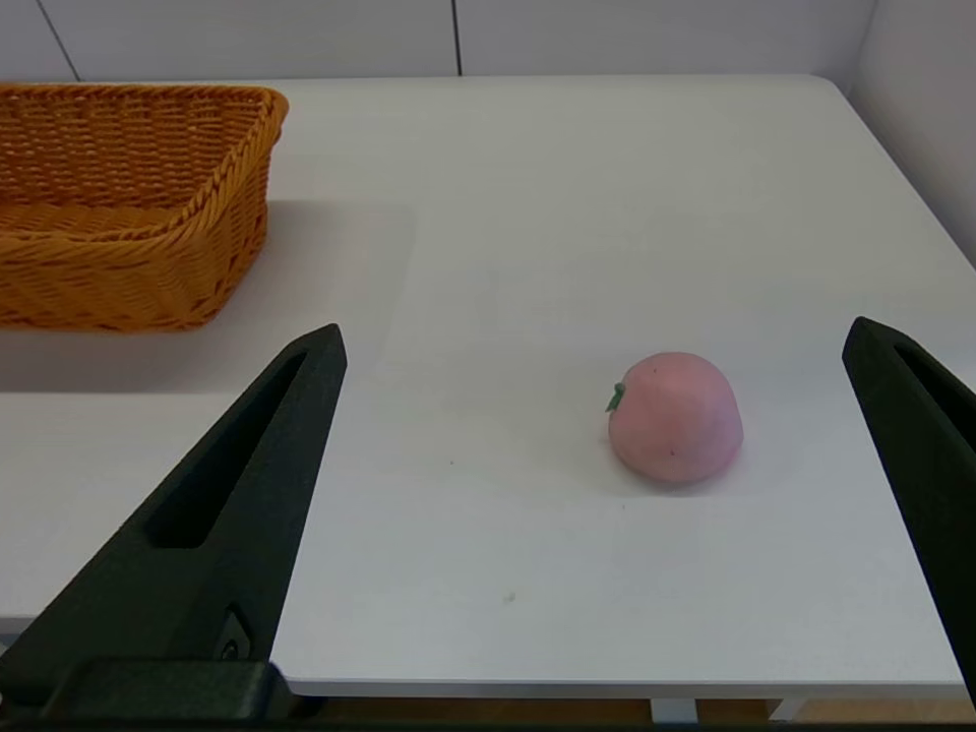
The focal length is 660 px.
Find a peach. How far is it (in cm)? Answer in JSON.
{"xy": [675, 417], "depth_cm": 27.0}
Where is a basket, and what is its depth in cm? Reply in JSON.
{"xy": [74, 202], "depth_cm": 48.2}
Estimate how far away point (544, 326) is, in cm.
37.5
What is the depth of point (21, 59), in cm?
66.9
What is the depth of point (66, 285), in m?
0.342
